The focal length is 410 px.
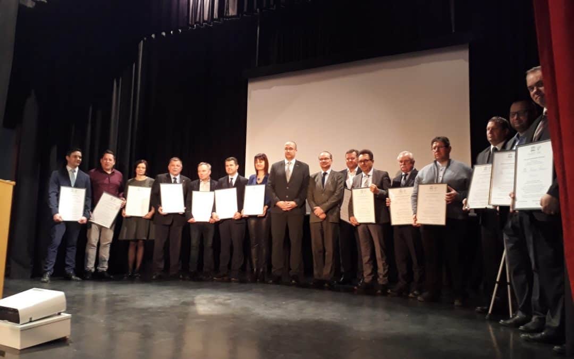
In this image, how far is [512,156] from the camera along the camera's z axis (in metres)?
2.85

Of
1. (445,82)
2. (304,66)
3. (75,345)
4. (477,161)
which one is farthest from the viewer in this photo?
(304,66)

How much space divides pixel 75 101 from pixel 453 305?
5507 mm

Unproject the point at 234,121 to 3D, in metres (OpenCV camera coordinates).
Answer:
(-0.86, -0.95, 6.71)

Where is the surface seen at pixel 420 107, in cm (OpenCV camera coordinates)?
(165, -89, 504)

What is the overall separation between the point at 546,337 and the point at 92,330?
2768mm

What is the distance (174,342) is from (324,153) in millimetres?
3025

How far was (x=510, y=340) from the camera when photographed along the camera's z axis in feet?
8.27

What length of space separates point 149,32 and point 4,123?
7.49 feet

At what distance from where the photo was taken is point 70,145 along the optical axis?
18.9 feet

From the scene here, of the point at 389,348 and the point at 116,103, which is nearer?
the point at 389,348

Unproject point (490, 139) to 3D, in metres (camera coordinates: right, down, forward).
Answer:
(1.70, -0.34, 3.40)

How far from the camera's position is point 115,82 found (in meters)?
6.26

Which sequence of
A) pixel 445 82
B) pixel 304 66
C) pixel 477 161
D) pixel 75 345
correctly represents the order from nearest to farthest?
pixel 75 345 → pixel 477 161 → pixel 445 82 → pixel 304 66

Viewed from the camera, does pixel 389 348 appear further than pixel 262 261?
No

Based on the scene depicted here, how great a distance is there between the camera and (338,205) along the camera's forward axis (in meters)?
4.67

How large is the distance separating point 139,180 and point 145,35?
7.34 feet

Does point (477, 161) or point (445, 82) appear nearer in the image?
point (477, 161)

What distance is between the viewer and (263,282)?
16.2ft

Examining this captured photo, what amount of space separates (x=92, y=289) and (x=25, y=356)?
2.37 m

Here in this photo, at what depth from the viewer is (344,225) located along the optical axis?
480 cm

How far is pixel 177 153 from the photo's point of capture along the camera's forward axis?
273 inches

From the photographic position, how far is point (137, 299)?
372cm
